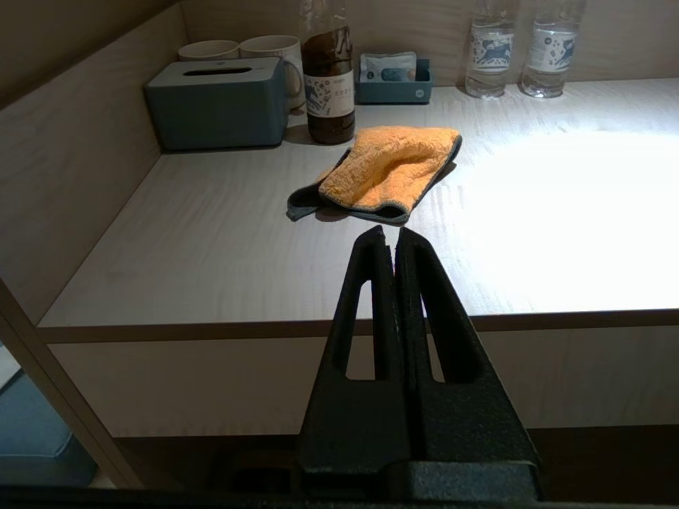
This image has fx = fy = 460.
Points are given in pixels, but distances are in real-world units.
> I'm wondering how far pixel (514, 285) is from pixel (20, 444).
600mm
> Need depth of pixel (20, 444) from the camera.
562mm
> Distance from pixel (466, 33) to pixel (542, 46)?
115mm
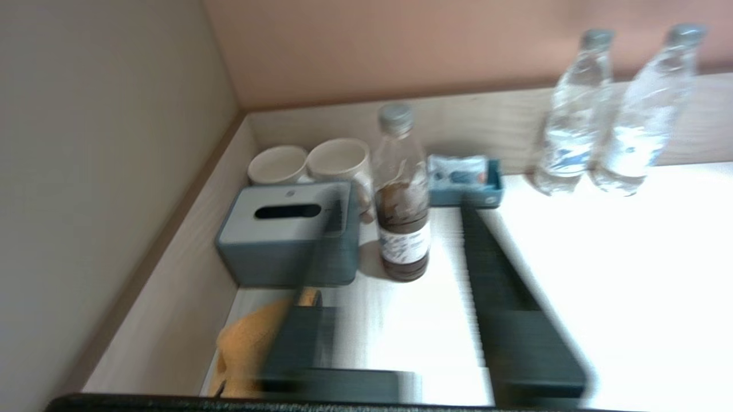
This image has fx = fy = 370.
> I'm wondering how far pixel (708, 336) is from pixel (75, 277).
601mm
> Need depth of pixel (178, 95) from the camera.
414mm
> Distance from pixel (178, 95) to pixel (637, 80)?
559mm
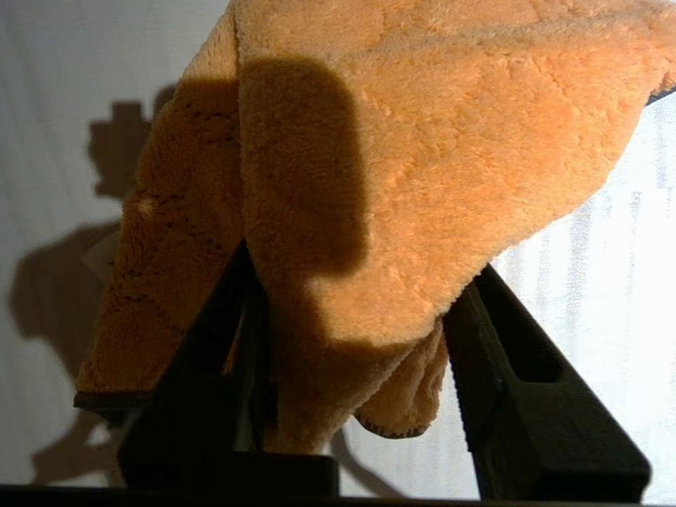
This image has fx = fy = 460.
> I'm wondering how far pixel (410, 261) is from pixel (396, 287).
7mm
> Need depth of pixel (410, 261) from the camera.
106mm
> Distance from pixel (386, 334) to pixel (260, 317)?
29mm
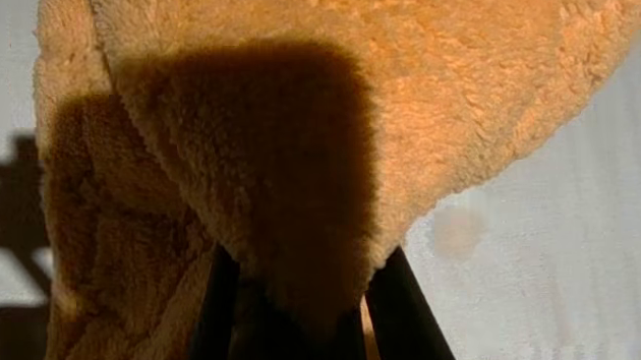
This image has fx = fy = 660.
> I'm wondering how far pixel (621, 327) is from pixel (612, 171).
54mm
> Need depth of pixel (142, 226) from the camera.
135mm
> Distance from pixel (96, 95) to pixel (554, 351)?
175mm
